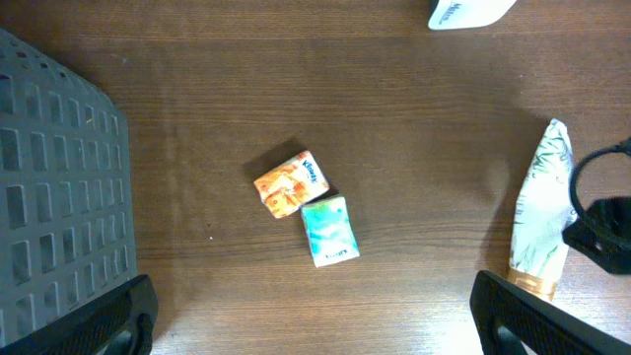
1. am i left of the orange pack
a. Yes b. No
b
